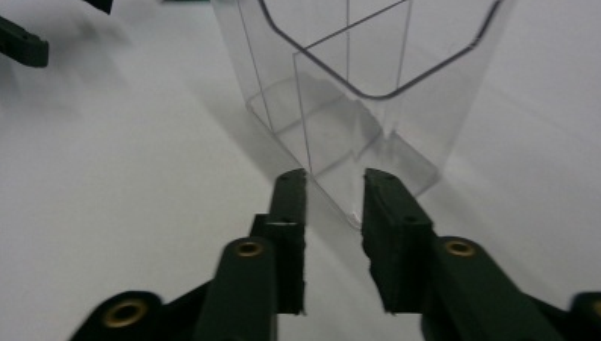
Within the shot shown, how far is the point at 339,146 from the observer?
0.13 m

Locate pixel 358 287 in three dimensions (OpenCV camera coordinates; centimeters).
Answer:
(2.6, 5.3, 14.8)

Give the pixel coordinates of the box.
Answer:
[365, 90]

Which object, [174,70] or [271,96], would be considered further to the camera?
[174,70]

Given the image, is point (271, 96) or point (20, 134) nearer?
point (271, 96)

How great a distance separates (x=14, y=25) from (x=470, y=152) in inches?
11.62

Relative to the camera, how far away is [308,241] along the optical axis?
164mm

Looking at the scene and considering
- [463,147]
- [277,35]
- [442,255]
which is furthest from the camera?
[463,147]

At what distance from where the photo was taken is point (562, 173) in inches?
6.71

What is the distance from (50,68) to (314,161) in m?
0.26

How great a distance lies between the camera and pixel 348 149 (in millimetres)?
122

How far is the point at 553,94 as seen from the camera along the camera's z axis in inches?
8.00

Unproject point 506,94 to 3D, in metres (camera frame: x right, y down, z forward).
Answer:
(0.133, -0.049, 0.208)

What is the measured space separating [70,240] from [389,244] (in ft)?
0.59

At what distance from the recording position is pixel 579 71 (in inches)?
8.33

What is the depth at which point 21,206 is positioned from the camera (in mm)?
198

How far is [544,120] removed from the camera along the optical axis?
192mm

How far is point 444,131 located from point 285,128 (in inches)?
3.15
